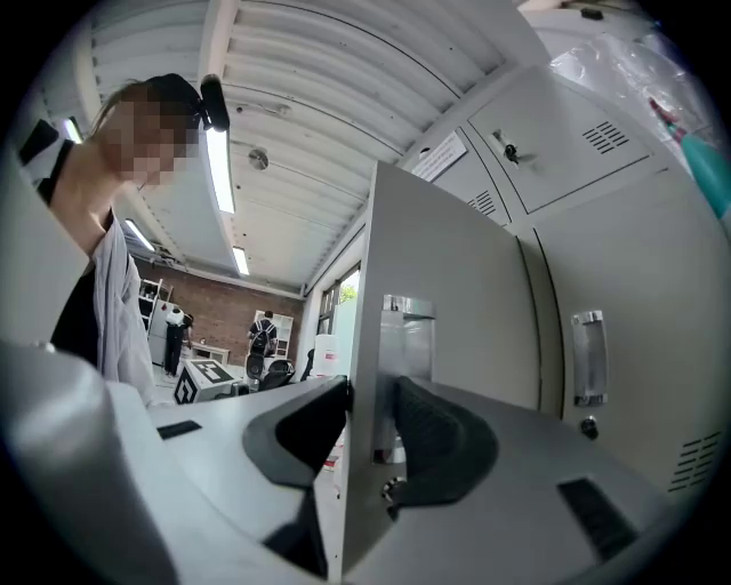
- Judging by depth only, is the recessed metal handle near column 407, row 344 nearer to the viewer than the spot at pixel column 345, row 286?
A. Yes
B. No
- A
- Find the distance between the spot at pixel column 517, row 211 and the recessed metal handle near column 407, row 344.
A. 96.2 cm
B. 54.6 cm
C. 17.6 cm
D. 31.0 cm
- D
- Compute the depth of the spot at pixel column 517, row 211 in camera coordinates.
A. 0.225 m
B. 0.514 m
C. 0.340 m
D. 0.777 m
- A
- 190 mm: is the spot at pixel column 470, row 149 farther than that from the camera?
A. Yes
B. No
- A
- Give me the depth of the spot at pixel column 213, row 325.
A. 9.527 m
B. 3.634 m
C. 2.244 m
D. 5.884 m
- B
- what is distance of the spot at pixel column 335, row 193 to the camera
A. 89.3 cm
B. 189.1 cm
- B
